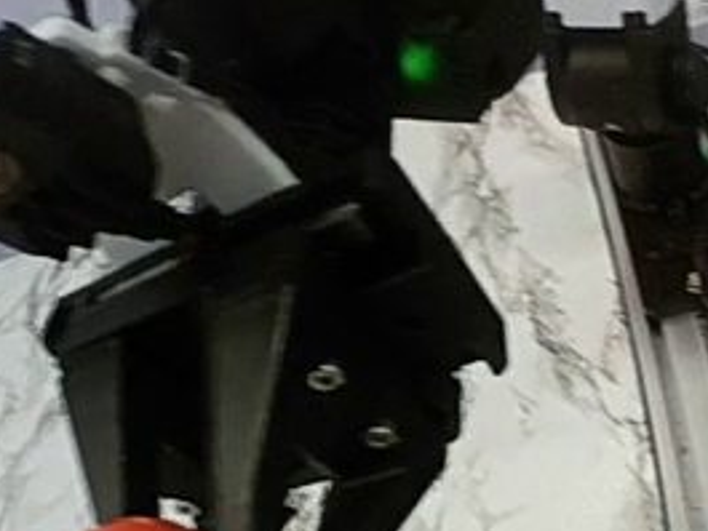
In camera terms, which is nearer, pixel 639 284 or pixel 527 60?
pixel 527 60

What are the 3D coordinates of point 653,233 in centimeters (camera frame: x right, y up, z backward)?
(18.4, 2.0, -53.5)

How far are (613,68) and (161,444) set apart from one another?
0.345 meters

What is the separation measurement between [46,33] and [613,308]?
0.425 m

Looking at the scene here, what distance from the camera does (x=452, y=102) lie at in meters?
0.289

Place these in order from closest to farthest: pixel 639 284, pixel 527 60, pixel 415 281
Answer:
pixel 415 281 < pixel 527 60 < pixel 639 284

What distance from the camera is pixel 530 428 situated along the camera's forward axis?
48.9 cm

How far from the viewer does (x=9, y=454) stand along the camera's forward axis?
65.8 centimetres

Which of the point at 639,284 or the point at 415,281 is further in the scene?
the point at 639,284

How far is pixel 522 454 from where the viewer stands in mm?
480

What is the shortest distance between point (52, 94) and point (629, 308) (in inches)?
16.89

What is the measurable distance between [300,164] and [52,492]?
0.476 metres

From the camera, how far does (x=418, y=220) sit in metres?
0.190

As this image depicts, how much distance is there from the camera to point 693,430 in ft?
1.471

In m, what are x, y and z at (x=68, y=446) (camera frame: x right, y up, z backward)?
(-0.210, -0.135, -0.636)

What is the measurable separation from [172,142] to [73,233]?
30 mm

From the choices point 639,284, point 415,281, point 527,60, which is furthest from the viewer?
point 639,284

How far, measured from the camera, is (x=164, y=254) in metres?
0.205

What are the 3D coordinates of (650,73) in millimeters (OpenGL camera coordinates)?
(153, 98, -441)

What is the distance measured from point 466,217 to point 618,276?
0.125 m

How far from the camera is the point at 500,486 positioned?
1.552 feet

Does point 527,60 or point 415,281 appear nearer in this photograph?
point 415,281

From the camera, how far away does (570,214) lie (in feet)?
1.890
